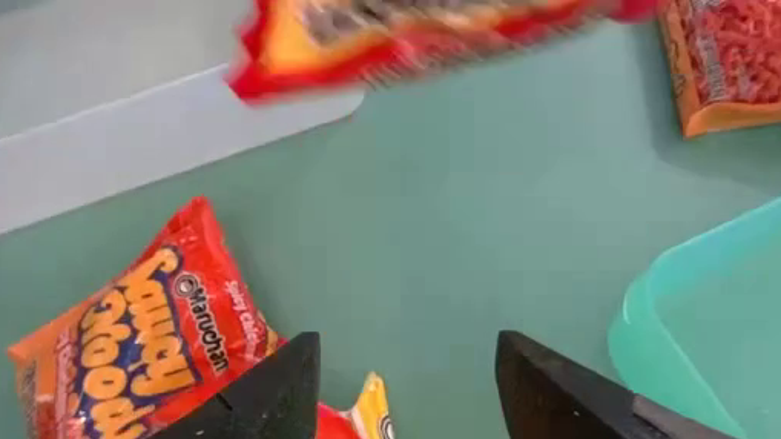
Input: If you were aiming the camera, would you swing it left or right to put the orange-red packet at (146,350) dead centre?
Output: left
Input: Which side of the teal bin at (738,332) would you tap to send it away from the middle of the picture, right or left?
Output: left
